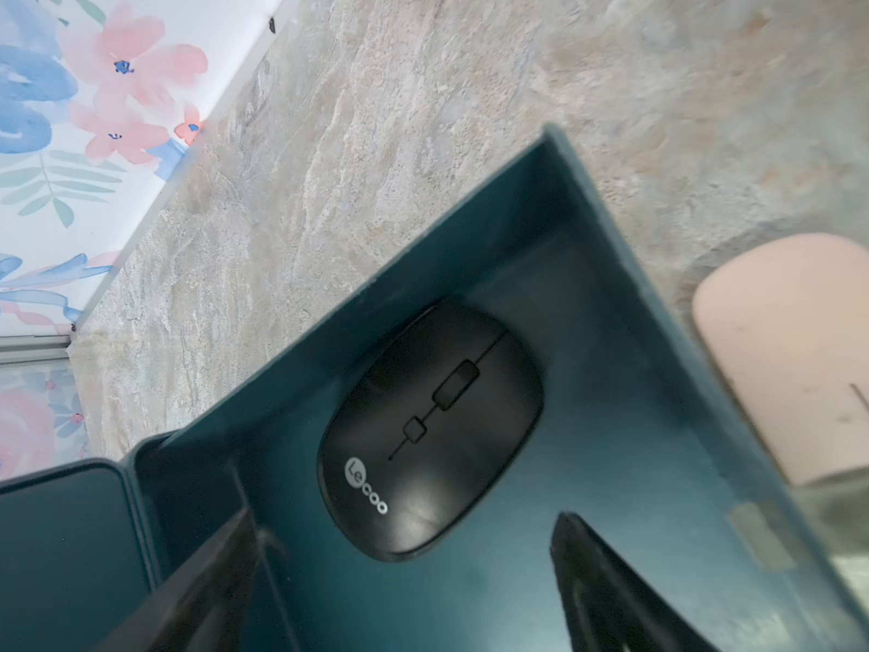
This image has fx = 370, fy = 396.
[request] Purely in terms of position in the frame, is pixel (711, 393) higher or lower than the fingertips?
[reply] higher
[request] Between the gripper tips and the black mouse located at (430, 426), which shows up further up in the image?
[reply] the black mouse located at (430, 426)
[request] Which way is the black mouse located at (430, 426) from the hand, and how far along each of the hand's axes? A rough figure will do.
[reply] 0.01 m right / 0.00 m up / 0.04 m forward
